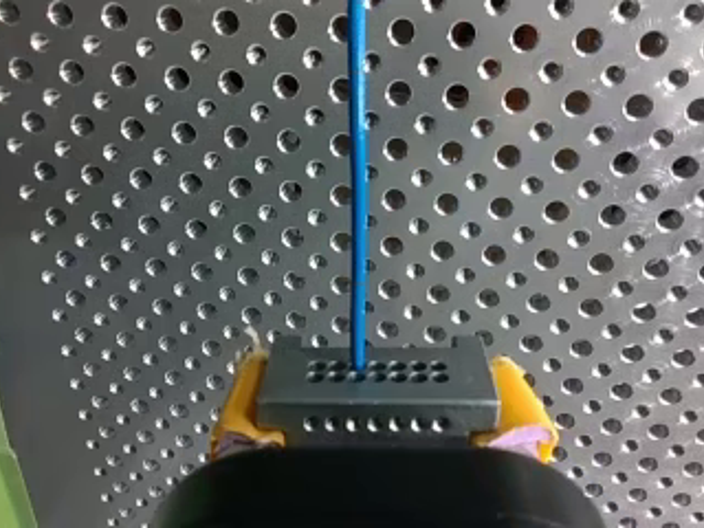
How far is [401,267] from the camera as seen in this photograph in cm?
26.6

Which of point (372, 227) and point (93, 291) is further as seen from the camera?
point (93, 291)

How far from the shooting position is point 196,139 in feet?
0.830

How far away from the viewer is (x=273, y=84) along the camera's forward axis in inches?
9.38

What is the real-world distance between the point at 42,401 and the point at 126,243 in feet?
0.366

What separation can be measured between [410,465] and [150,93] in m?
0.205

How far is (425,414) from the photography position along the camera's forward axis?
0.360 feet

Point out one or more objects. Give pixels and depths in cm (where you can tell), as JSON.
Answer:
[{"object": "blue cable", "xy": [357, 166]}, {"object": "perforated table", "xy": [614, 221], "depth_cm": 24.5}, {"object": "dark grey connector", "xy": [377, 386], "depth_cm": 11.2}]

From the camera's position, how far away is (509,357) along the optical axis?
0.280 meters

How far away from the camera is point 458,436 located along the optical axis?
112 mm

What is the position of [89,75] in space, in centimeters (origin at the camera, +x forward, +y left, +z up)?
(24.7, 9.6, 6.9)

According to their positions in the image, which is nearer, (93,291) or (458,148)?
(458,148)

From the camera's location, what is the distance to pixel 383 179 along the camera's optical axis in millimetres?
249

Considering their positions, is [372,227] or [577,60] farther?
[372,227]

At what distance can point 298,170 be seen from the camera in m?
0.253

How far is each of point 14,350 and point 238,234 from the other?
0.136 meters

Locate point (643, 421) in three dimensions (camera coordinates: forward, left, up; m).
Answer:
(0.285, -0.127, -0.069)

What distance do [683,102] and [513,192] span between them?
0.062 m
